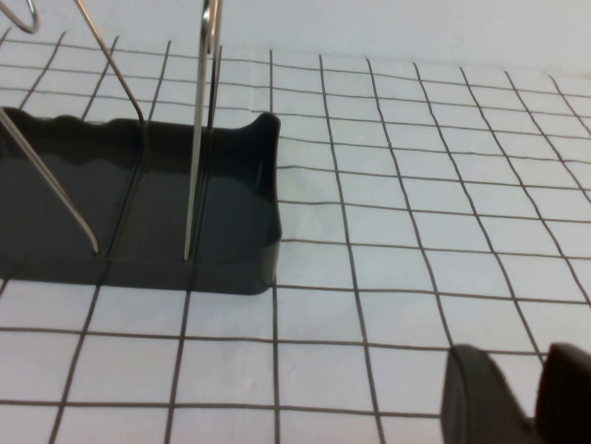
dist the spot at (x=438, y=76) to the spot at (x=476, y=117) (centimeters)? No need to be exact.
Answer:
Roughly 8 centimeters.
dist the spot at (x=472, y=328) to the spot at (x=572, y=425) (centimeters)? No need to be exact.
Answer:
Roughly 22 centimeters.
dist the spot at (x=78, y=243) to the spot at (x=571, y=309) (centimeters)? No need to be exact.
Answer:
Roughly 30 centimeters.
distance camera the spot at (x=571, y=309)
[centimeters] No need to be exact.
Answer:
It's roughly 34 centimeters from the lens.
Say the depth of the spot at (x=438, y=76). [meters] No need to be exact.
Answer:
The camera is 0.56 meters from the spot at (x=438, y=76).
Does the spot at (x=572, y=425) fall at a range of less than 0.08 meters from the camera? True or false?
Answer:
false
